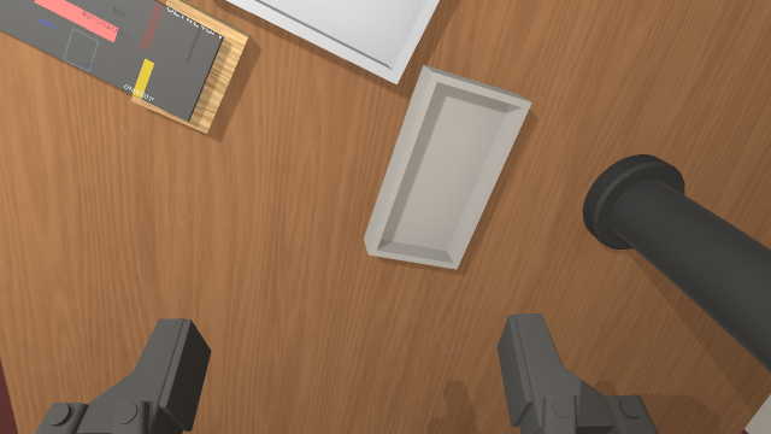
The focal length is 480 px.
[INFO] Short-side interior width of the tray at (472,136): 2.8 inches
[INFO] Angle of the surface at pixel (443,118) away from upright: 90 degrees
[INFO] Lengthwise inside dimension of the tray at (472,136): 5.5 inches
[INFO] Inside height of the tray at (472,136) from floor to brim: 0.8 inches
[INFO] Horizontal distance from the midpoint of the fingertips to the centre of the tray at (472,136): 4.8 inches
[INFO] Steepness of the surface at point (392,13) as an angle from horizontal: 0 degrees
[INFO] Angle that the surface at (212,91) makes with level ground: 0 degrees
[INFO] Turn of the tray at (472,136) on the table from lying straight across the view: 72 degrees
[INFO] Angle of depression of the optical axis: 59 degrees
